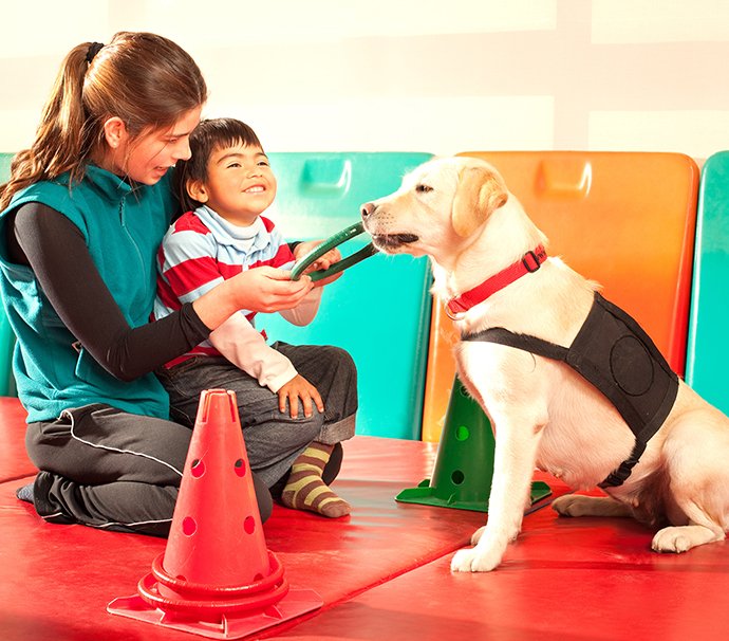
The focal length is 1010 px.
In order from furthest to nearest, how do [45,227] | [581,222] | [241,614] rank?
[581,222]
[45,227]
[241,614]

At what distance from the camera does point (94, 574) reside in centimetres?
184

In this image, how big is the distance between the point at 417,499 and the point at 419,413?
0.76 metres

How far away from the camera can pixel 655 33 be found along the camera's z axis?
3121 mm

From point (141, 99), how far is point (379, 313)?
4.18ft

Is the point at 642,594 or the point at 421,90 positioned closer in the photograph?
the point at 642,594

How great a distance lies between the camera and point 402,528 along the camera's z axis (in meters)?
2.18

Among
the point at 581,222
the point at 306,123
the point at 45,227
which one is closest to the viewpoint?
the point at 45,227

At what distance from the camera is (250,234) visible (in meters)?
2.38

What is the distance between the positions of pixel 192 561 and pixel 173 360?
78 cm

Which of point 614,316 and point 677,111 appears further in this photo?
point 677,111

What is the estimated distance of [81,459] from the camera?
2133mm

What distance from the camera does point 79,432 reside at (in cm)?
214

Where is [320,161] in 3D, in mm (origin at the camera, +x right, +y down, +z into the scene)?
(-148, -537, 3430)

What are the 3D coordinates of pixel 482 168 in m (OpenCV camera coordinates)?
(0.24, -0.31, 2.08)

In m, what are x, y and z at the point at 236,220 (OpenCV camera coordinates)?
(-0.30, -0.23, 2.38)

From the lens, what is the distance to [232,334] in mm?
2258

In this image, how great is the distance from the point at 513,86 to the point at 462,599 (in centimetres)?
203

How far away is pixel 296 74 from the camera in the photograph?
3.69 metres

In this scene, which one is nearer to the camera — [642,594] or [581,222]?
[642,594]

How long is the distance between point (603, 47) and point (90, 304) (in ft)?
6.27

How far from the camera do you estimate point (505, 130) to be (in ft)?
11.0

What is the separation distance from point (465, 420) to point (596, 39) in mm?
1437
